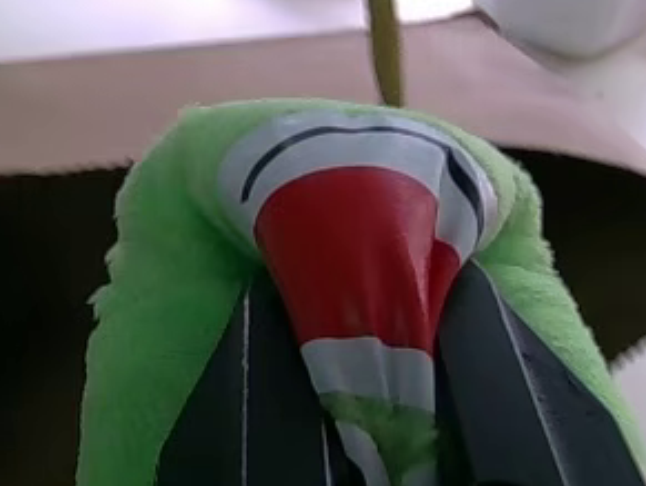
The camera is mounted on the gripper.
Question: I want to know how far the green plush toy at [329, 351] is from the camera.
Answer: About 2.7 inches.

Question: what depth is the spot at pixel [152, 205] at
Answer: Roughly 4.2 inches.

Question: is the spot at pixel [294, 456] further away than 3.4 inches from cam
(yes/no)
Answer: No

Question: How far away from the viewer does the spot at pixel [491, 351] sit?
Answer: Looks like 2.8 inches.

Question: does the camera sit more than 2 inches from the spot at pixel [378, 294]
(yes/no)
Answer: Yes

